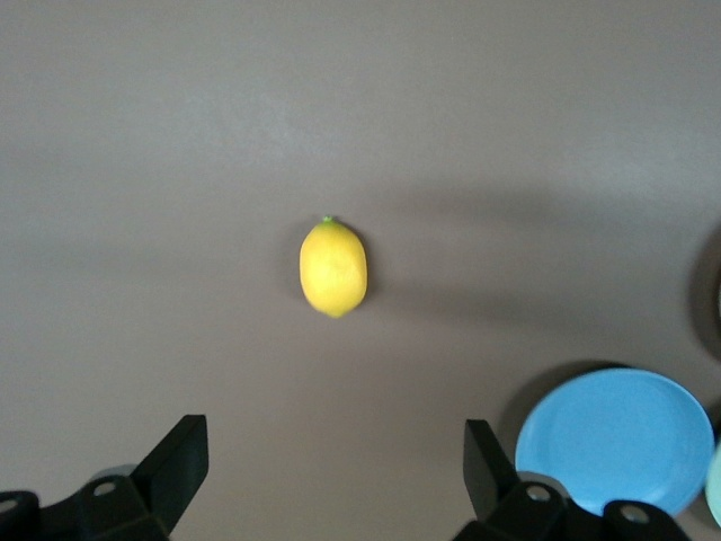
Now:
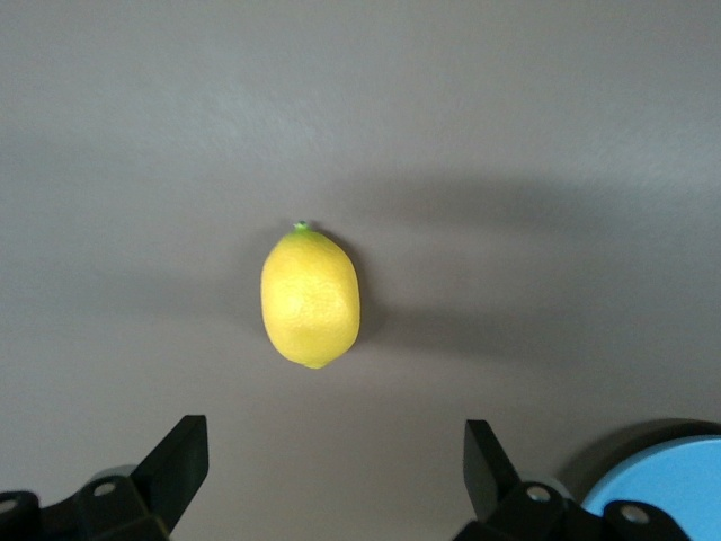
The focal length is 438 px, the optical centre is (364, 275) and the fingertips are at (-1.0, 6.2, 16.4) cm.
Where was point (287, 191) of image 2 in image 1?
[316, 194]
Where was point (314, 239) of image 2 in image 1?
[337, 229]
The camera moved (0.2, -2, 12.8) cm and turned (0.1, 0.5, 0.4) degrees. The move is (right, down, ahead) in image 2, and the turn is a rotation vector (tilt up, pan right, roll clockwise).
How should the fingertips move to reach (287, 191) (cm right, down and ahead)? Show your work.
In image 1: (316, 194)
Lens distortion: small
Without the rotation = (316, 194) rotated by (-0.1, -0.5, -0.4) degrees = (312, 195)
Disparity in x = 312 - 287 = 25 px
Pixels from centre = 312 - 364 = -52 px
Depth = (focal length * move right - pixels from centre * move ahead) / disparity = (438 * 0.2 - (-52) * 12.8) / 25 = (87.6 - (-665.6)) / 25 = 753.2 / 25 = 30.1 cm
Right of the camera = (x - centre x) * depth / focal length = (287 - 364) * 30.1 / 438 = -5.3 cm
Down from the camera = (y - centre y) * depth / focal length = (191 - 275) * 30.1 / 438 = -5.8 cm
From the fingertips = (right, down, depth) - fingertips = (-5.3, -5.8, 30.1) - (-1.0, 6.2, 16.4) = (-4.3, -12.0, 13.7) cm
Between the fingers? no
